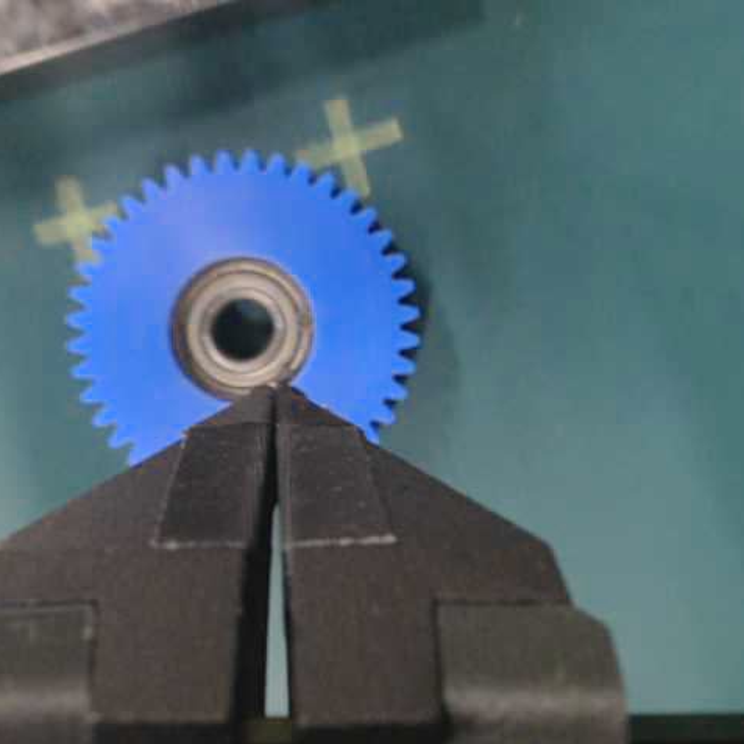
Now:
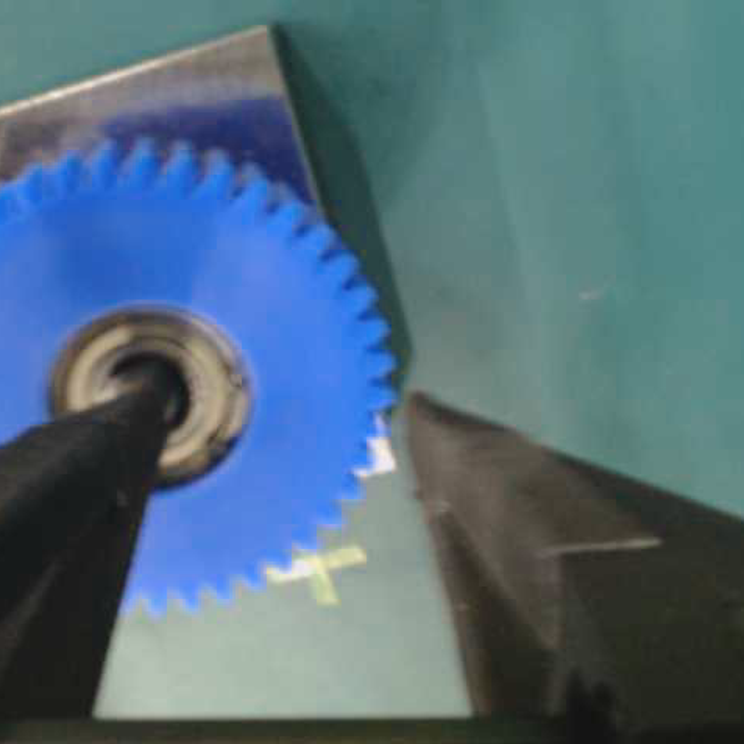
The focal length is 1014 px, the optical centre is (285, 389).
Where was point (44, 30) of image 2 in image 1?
out of view
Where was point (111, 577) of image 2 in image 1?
on the gripper
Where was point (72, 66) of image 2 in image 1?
out of view
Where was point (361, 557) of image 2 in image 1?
[398, 133]
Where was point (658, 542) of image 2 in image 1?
on the gripper
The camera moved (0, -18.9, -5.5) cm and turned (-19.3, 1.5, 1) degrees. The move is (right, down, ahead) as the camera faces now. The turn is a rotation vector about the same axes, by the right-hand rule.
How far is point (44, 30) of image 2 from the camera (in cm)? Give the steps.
Match in image 1: out of view, so can't triangulate
Depth by eye ≈ 22.3 cm
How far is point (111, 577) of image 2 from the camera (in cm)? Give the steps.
Match in image 1: it moves with the camera, so can't triangulate
Depth by eye ≈ 13.1 cm
